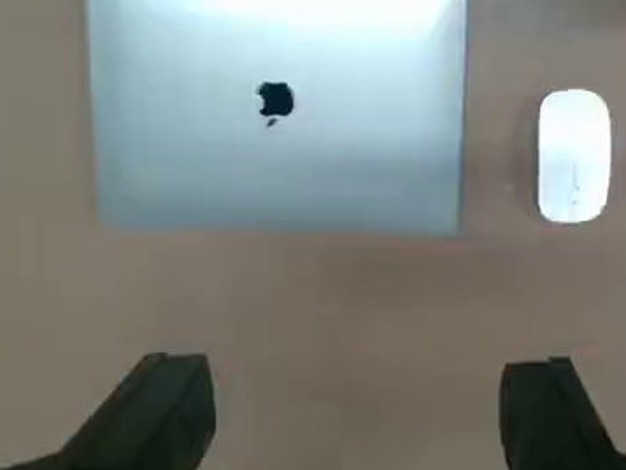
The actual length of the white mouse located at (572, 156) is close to 11.3 centimetres.
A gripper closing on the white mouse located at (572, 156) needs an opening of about 6.1 centimetres.
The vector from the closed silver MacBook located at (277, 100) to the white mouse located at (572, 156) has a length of 24.6 centimetres.
